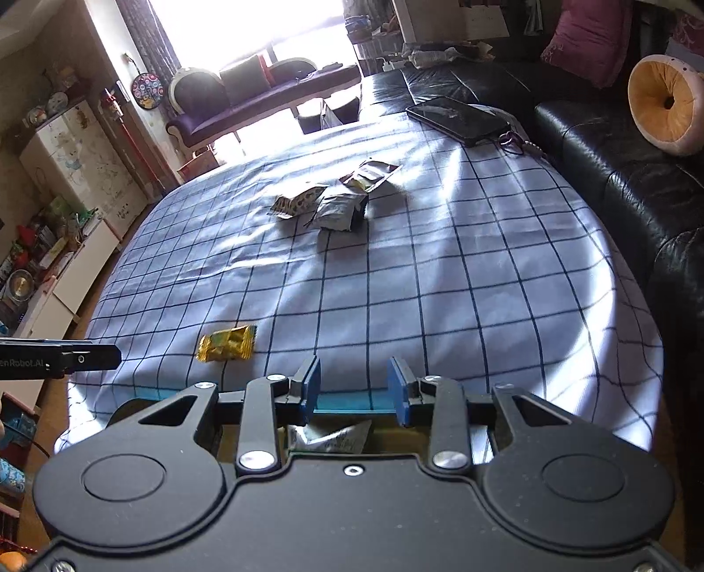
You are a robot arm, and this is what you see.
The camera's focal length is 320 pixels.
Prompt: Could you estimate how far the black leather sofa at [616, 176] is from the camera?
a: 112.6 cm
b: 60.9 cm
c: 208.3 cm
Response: b

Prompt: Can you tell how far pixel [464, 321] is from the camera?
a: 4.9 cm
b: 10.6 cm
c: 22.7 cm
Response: c

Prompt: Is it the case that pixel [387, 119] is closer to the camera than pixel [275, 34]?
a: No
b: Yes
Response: b

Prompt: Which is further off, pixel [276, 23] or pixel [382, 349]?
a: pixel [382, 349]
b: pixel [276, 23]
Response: b

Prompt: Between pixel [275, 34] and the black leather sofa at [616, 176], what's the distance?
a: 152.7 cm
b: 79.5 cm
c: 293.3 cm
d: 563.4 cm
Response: c

